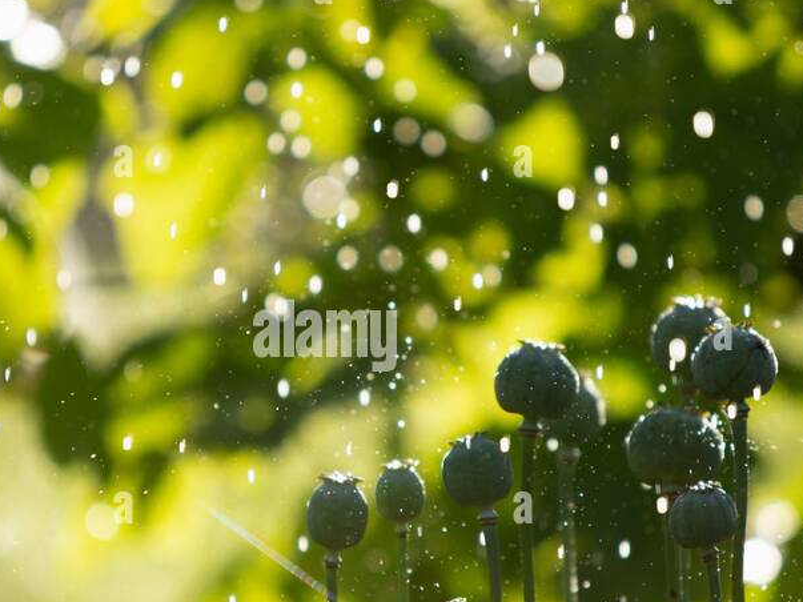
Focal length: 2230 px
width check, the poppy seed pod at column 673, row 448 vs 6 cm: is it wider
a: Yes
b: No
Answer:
b: No
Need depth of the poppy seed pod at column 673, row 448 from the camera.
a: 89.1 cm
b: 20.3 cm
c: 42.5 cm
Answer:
a: 89.1 cm
